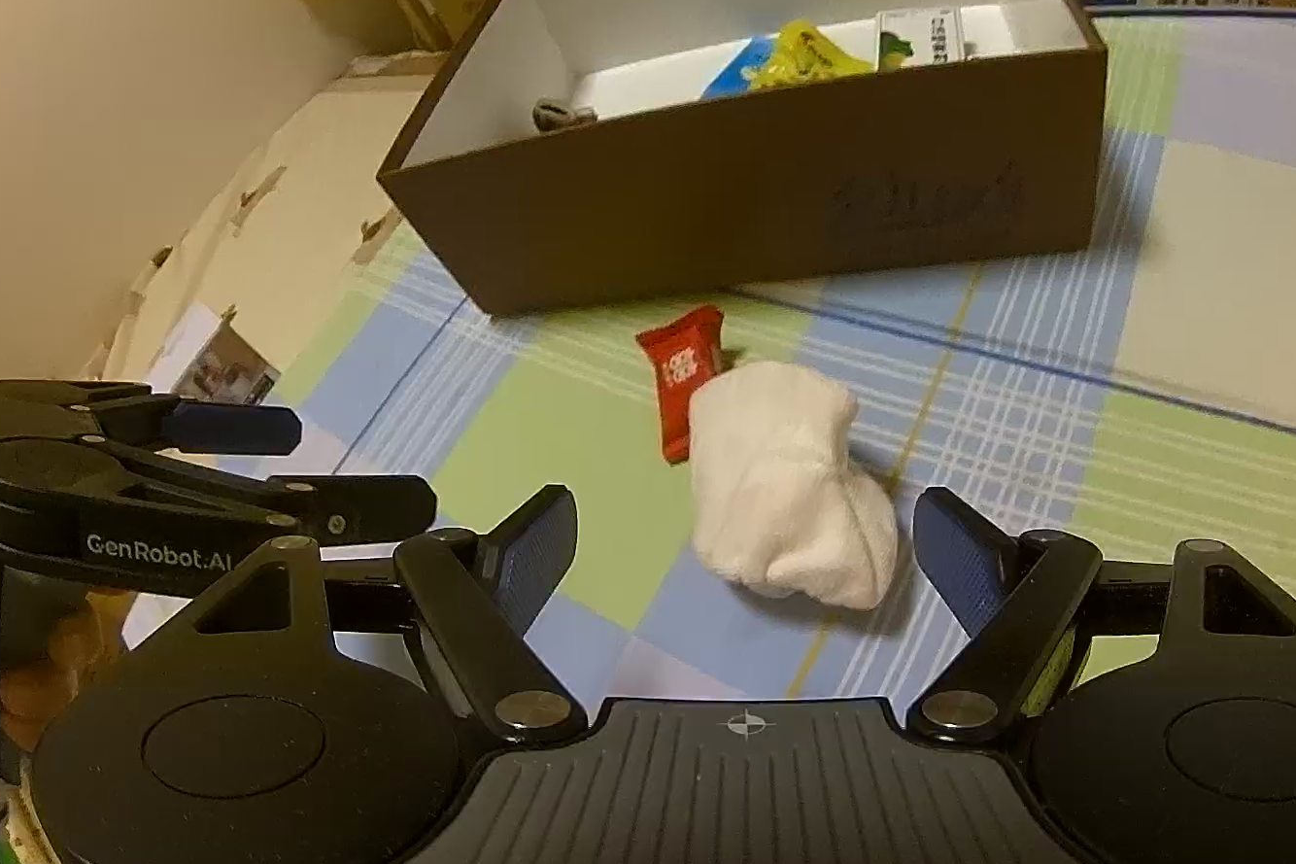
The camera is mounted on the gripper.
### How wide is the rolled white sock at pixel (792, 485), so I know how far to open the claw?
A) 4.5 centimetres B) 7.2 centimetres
B

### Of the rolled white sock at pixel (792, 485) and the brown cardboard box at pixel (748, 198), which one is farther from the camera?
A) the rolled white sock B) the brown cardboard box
B

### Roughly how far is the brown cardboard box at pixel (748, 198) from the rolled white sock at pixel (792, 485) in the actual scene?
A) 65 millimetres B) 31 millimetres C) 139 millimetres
C

